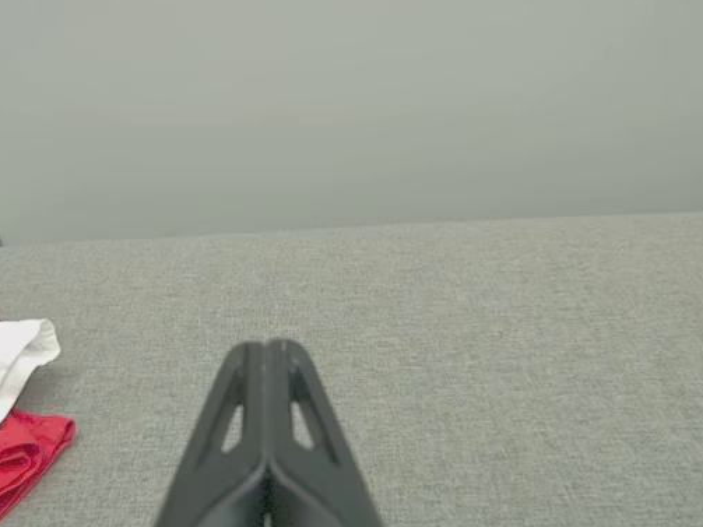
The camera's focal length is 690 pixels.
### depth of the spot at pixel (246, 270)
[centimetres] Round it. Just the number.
42

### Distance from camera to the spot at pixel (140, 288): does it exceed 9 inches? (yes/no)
Yes.

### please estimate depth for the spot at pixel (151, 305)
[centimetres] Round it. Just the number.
38

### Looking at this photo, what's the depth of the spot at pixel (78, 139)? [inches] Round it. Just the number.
26

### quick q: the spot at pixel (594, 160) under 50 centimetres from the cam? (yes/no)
No.

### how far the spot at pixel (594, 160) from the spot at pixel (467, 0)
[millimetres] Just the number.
198

